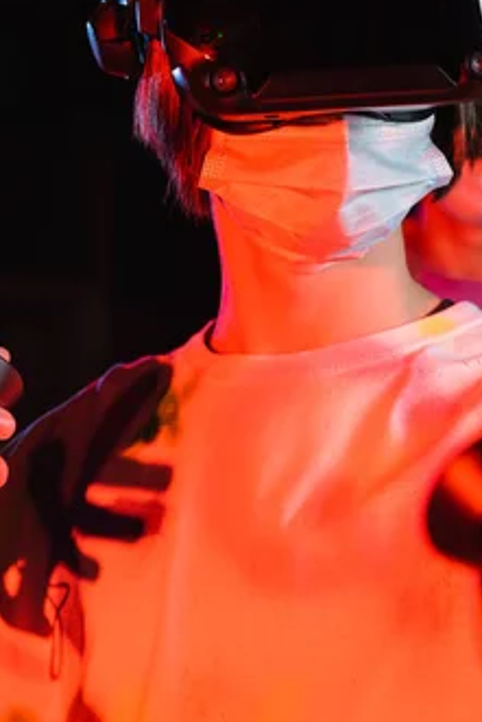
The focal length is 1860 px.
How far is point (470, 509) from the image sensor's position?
0.98 metres

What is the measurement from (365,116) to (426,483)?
236 millimetres

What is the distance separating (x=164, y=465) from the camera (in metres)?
1.25

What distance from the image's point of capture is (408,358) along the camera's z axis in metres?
1.21

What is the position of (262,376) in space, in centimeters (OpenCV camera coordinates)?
(1, 1, 123)

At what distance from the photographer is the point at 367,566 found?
1151mm

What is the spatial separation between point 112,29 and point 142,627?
42 centimetres

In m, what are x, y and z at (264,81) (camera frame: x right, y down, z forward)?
(0.01, -0.17, 1.15)

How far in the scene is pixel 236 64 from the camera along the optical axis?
3.79 feet

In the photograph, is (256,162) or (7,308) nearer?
(256,162)

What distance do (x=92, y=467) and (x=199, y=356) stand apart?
106 millimetres

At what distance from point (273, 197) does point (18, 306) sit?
7945mm

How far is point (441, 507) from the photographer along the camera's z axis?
998mm

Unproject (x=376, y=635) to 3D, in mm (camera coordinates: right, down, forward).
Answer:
(83, 168, 1139)

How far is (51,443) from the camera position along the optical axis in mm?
1317

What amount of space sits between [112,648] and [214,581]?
93mm

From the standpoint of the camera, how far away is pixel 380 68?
1.13 meters

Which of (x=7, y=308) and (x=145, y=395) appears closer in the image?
(x=145, y=395)

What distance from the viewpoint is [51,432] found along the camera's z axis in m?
1.33

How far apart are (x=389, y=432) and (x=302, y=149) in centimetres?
19
